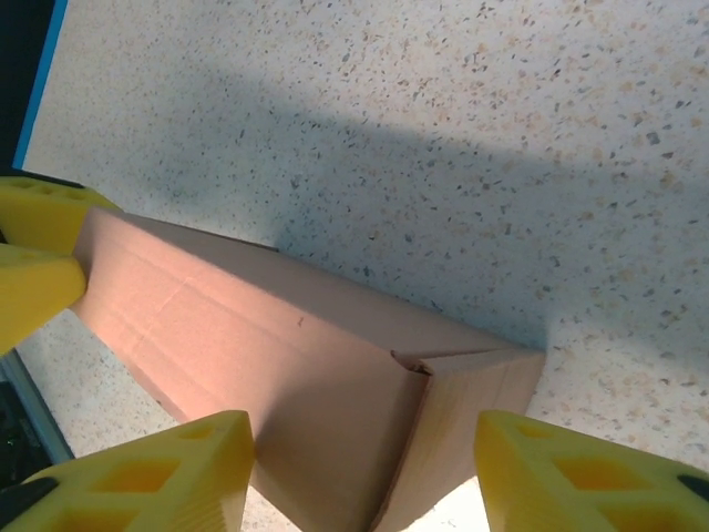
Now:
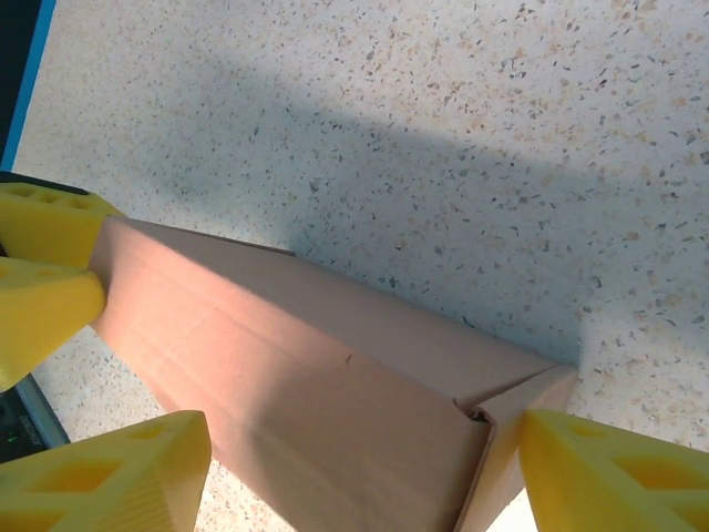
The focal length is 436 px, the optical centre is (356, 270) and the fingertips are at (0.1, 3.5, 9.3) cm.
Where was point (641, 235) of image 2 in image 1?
[595, 214]
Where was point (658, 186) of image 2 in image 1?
[609, 167]
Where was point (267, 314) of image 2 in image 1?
[230, 285]
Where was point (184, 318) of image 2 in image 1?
[157, 296]
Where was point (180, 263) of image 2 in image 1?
[155, 245]
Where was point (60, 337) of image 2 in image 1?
[40, 318]
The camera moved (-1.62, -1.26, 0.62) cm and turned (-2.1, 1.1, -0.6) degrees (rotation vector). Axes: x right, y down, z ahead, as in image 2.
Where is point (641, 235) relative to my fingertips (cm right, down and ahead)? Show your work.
In image 1: (595, 214)
Lens distortion: small
With the camera's turn undone = (595, 214) rotated by (2.1, -1.1, 0.6) degrees = (586, 201)
Shift in x = 586 - 641 = -55 px
Pixels from centre = 586 - 356 = 230 px
Depth = (focal length * move right - pixels from centre * move ahead) / shift = (436 * (-1.62) - 230 * 0.62) / (-55) = (-706.32 - 142.6) / (-55) = -848.92 / (-55) = 15.4 cm
Right of the camera = (x - centre x) * depth / focal length = (641 - 356) * 15.4 / 436 = 10.1 cm
Down from the camera = (y - centre y) * depth / focal length = (235 - 270) * 15.4 / 436 = -1.2 cm
From the fingertips = (right, down, depth) - fingertips = (10.1, -1.2, 15.4) - (0.1, 3.5, 9.3) = (10.0, -4.7, 6.1) cm
Would closing now pinch that exact spot? no
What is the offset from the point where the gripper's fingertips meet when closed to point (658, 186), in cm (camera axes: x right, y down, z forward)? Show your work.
In image 1: (609, 167)
Lens distortion: small
With the camera's turn undone = (609, 167) rotated by (2.1, -1.1, 0.6) degrees = (601, 154)
Shift in x = 601 - 658 = -57 px
Pixels from centre = 601 - 356 = 245 px
Depth = (focal length * move right - pixels from centre * move ahead) / shift = (436 * (-1.62) - 245 * 0.62) / (-57) = (-706.32 - 151.9) / (-57) = -858.22 / (-57) = 15.1 cm
Right of the camera = (x - centre x) * depth / focal length = (658 - 356) * 15.1 / 436 = 10.5 cm
Down from the camera = (y - centre y) * depth / focal length = (186 - 270) * 15.1 / 436 = -2.9 cm
From the fingertips = (right, down, depth) - fingertips = (10.5, -2.9, 15.1) - (0.1, 3.5, 9.3) = (10.4, -6.4, 5.8) cm
Would closing now pinch that exact spot? no
